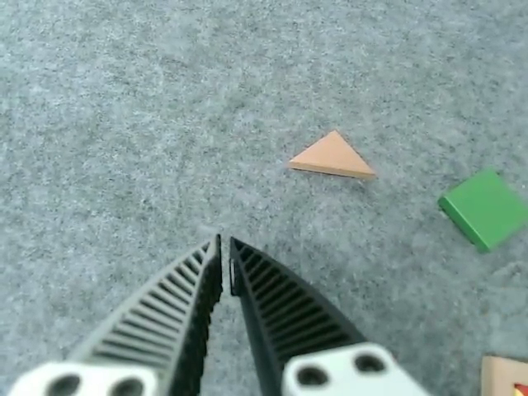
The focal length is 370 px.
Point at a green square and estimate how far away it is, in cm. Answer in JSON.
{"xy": [486, 209], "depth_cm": 18.3}
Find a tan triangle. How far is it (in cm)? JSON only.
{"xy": [332, 157], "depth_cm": 19.4}
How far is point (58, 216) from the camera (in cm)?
18.0
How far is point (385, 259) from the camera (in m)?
0.175
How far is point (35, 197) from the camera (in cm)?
18.3
